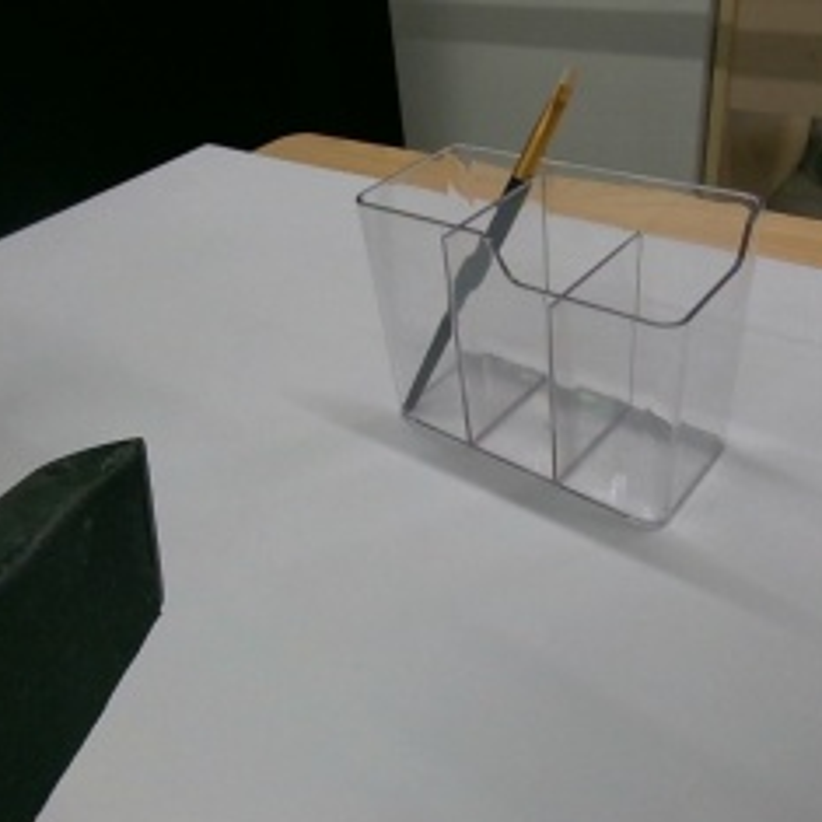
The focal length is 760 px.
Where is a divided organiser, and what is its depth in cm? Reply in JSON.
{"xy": [543, 264], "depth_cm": 30.2}
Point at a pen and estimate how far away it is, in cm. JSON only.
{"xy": [470, 274], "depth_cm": 25.2}
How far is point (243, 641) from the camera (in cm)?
25.3
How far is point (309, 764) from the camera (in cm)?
21.6
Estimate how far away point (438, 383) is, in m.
0.301
